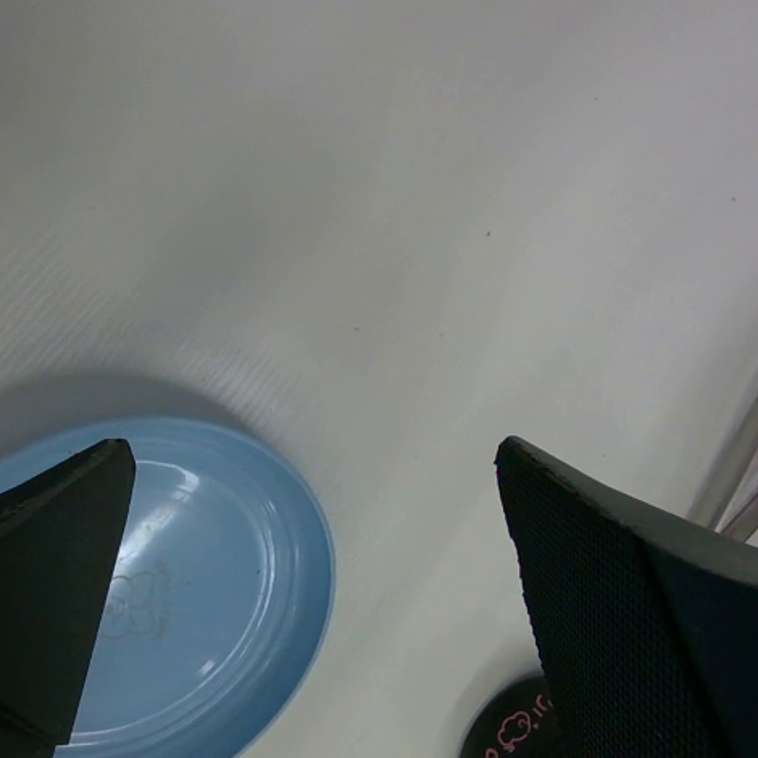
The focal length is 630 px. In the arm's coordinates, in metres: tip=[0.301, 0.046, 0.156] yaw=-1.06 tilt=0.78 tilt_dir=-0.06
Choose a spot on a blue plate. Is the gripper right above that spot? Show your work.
Blue plate: at (220, 600)
Going straight down, the gripper lands at: (159, 351)
Gap right in the picture ~ 0.022 m
Gap up in the picture ~ -0.128 m
Picture right, in the arm's axes = (cos(yaw), sin(yaw)) = (cos(-1.06), sin(-1.06)) = (0.489, -0.872)
Picture up, in the arm's axes = (-sin(yaw), cos(yaw)) = (0.872, 0.489)
Move = gap right * picture right + gap up * picture up = 0.022 * (0.489, -0.872) + (-0.128) * (0.872, 0.489) = (-0.101, -0.082) m
New position = tip + move = (0.301, 0.046) + (-0.101, -0.082) = (0.200, -0.036) m
Distance to move = sqrt((-0.101)**2 + (-0.082)**2) = 0.130 m
Lined up (within 0.02 m)? 0.130 >= 0.02, so no
